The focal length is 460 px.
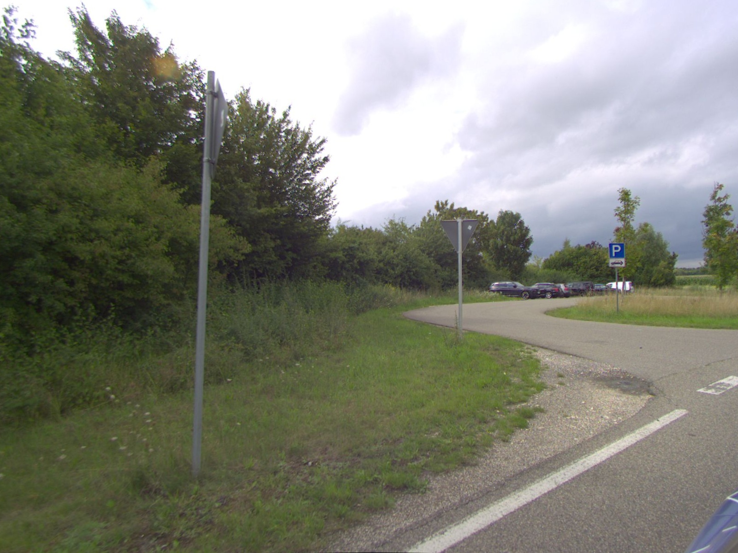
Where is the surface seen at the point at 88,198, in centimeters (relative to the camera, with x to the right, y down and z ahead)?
(-439, -118, 721)

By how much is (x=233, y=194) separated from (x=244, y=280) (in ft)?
9.14

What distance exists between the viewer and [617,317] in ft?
56.8

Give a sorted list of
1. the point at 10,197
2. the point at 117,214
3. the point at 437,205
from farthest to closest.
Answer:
the point at 437,205
the point at 117,214
the point at 10,197

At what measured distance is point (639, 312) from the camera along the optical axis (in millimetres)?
17476

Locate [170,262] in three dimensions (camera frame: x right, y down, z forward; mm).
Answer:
(-3793, -264, 8794)

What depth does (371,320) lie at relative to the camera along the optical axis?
16.2m

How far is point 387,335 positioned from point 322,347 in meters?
2.93

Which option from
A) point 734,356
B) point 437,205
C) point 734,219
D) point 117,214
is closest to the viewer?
point 117,214

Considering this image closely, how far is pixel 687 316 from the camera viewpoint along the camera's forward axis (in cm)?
1591

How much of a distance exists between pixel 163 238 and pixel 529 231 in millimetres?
57304

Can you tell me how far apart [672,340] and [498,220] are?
53.3 metres

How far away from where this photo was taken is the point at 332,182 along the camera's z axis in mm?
17266

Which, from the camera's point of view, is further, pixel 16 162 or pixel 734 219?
pixel 734 219

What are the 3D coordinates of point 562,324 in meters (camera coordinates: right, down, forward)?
(6.22, 1.49, 14.64)

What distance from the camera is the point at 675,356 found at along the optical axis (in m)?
8.17

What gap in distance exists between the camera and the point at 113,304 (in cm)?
859

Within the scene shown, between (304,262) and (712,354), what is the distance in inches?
560

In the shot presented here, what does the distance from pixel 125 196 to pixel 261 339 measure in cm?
334

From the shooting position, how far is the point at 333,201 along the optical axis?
16739mm

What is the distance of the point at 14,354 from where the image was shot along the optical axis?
525cm

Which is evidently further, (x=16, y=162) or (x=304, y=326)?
(x=304, y=326)

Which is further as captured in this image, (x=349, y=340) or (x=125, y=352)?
(x=349, y=340)
